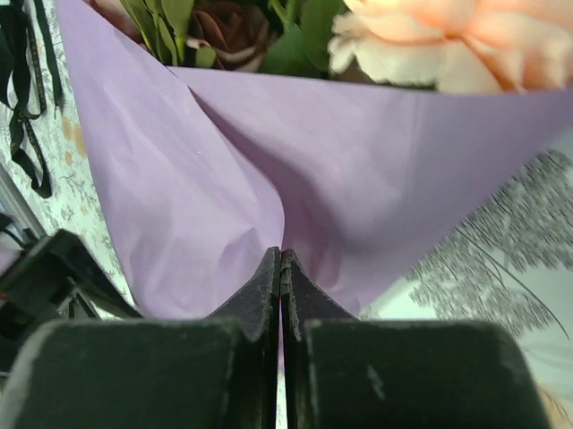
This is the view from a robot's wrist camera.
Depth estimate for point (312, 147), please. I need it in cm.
About 14.5 cm from the camera.
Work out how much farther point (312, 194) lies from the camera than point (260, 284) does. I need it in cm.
By about 5.5 cm.
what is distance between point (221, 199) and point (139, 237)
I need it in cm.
The distance is about 9.4 cm.
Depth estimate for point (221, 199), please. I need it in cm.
It's roughly 19.1 cm from the lens.
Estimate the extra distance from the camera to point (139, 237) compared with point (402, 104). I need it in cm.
Roughly 13.3 cm.
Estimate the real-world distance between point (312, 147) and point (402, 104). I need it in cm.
Somewhere around 4.1 cm.
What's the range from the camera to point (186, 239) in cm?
22.7 cm.
